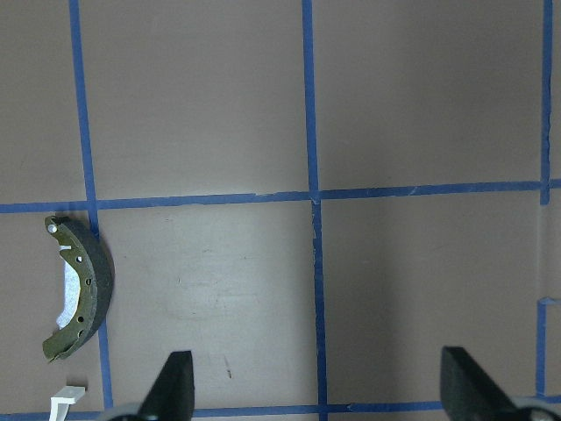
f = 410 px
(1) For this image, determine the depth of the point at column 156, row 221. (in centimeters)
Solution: About 43.4 centimeters
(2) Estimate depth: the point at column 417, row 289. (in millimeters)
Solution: About 437 millimeters
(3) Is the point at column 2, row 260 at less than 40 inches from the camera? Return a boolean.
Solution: True
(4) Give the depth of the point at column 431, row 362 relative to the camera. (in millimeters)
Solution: About 445 millimeters
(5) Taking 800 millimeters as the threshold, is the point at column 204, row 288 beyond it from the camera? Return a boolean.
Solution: False
